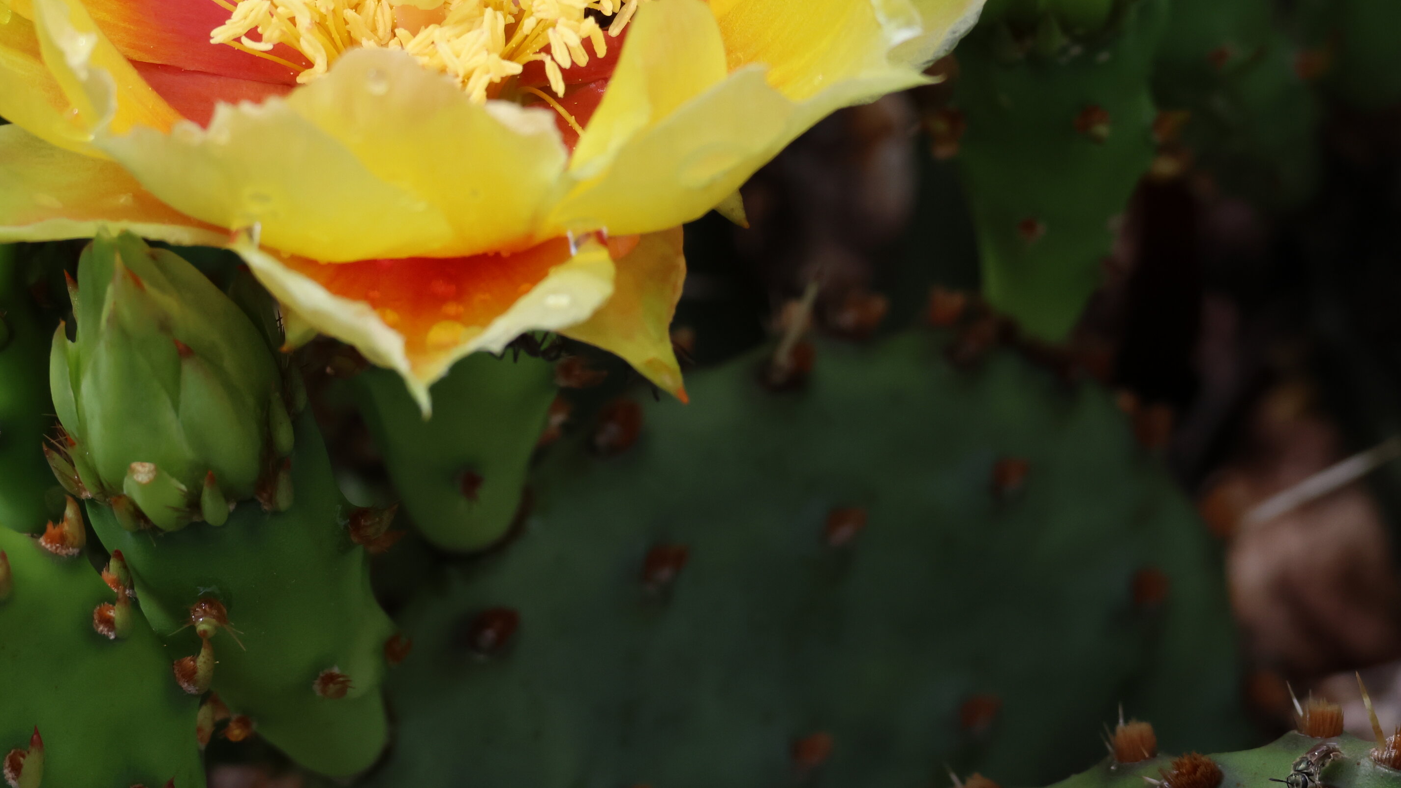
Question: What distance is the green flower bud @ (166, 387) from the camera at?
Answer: 15.2 centimetres

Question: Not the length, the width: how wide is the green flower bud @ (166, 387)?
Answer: 1.2 centimetres

